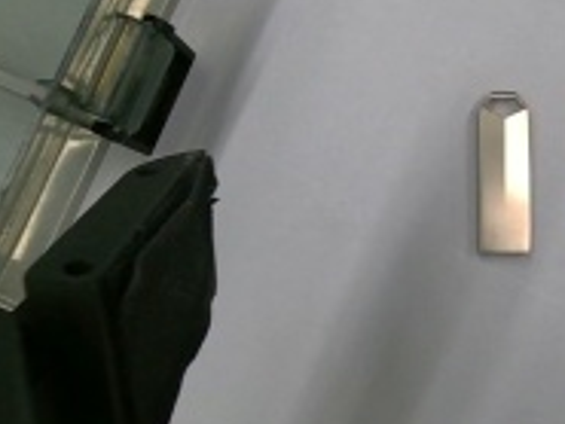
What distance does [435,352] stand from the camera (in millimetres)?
155

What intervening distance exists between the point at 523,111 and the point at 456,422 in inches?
3.00

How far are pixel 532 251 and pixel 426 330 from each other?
3.2 cm

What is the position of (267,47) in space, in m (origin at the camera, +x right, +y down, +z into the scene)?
(-0.003, -0.040, 0.163)

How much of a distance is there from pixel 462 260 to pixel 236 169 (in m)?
0.059

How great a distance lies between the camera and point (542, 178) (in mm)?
154

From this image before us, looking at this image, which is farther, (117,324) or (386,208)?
(386,208)

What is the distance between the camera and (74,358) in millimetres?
75

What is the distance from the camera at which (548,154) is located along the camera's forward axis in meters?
0.154

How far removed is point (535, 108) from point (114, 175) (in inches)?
4.05

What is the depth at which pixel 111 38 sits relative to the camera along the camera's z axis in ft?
0.430

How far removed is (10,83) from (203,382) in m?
0.083

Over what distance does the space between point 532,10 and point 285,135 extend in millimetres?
69

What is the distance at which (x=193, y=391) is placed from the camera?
0.528 ft

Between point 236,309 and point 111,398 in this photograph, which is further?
point 236,309

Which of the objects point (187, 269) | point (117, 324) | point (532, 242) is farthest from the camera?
point (532, 242)

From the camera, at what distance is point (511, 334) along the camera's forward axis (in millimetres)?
153

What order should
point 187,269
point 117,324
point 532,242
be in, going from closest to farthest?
point 117,324 < point 187,269 < point 532,242

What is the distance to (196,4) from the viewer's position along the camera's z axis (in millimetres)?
165

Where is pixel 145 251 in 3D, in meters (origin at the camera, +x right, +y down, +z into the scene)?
(-0.016, 0.005, 0.081)

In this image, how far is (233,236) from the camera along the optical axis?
162 mm

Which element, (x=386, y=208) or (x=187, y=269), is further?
(x=386, y=208)

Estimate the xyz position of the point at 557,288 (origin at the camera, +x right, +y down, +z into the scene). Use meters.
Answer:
(0.066, 0.019, 0.153)
